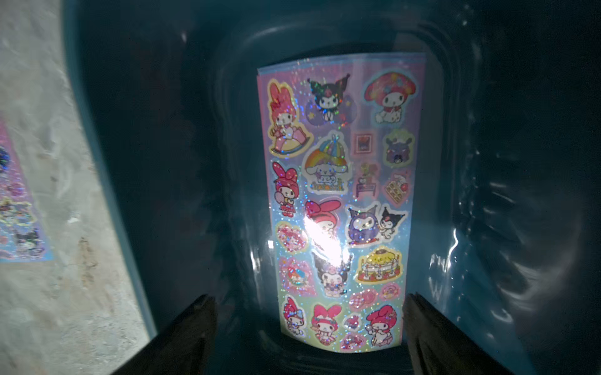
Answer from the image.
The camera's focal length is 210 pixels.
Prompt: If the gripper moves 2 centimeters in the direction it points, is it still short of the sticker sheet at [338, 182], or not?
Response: yes

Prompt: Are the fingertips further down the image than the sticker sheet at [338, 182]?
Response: yes

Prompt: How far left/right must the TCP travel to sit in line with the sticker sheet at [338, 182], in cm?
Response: right: 1.7 centimeters

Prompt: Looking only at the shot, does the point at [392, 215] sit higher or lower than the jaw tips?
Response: higher

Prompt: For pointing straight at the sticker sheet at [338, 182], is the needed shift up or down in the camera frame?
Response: up

